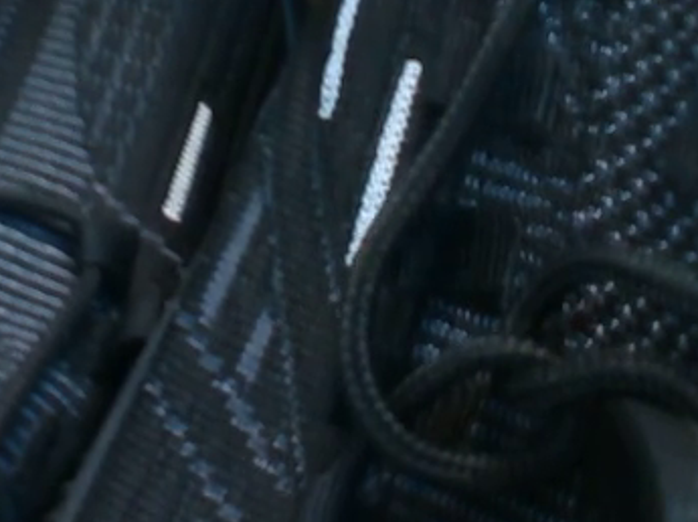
Between the spot at pixel (500, 106) and the spot at pixel (102, 243), the one that comes first in depth is the spot at pixel (500, 106).
Between the spot at pixel (508, 85) and the spot at pixel (55, 349), the one that comes first in depth is the spot at pixel (508, 85).
Between the spot at pixel (53, 484) and the spot at pixel (577, 478), the one that comes first in depth is the spot at pixel (577, 478).
The range from the camera to the spot at pixel (573, 318) is twelve centimetres.
The straight-line distance between the spot at pixel (55, 349) and the spot at pixel (577, 478) is eight centimetres.
